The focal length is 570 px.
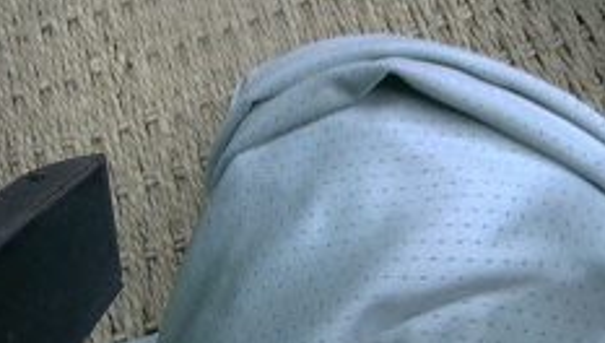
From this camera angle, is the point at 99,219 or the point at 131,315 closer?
the point at 99,219

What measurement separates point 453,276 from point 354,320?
0.84 inches

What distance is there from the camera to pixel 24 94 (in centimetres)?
20.7

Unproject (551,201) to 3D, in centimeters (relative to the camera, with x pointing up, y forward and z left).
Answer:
(-0.6, 10.7, -4.8)

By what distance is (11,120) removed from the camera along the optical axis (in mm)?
204

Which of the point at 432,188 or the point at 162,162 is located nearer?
the point at 432,188

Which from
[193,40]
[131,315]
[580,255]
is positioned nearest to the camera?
[580,255]

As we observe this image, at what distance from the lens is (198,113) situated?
204mm

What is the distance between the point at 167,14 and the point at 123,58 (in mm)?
24

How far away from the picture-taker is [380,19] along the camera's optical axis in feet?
0.696

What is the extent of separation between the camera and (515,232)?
4.52 inches

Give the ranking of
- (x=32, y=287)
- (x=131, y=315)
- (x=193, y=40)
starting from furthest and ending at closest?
1. (x=193, y=40)
2. (x=131, y=315)
3. (x=32, y=287)

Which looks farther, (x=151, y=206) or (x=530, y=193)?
(x=151, y=206)

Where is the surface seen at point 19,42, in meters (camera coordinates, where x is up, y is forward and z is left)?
(0.049, 0.215, 0.107)

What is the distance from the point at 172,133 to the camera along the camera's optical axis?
0.661 feet

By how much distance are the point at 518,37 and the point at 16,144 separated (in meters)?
0.186

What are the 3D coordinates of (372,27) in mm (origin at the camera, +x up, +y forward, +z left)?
(55, 211, -27)

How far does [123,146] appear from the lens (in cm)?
20.1

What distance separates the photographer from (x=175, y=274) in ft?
0.613

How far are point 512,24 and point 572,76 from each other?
0.030 metres

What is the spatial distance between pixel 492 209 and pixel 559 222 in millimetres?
13

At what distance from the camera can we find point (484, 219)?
11.5 cm

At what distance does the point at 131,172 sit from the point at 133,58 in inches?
1.76
